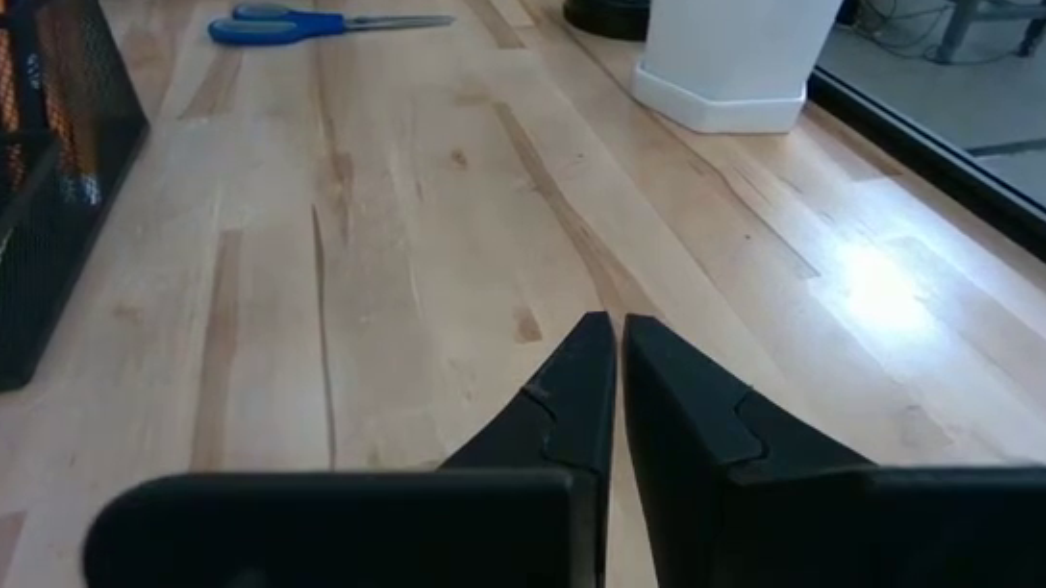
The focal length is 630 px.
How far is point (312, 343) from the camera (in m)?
0.249
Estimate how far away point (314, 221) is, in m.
0.313
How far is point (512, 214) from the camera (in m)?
0.328
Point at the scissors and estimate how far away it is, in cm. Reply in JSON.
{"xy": [262, 24], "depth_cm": 49.7}
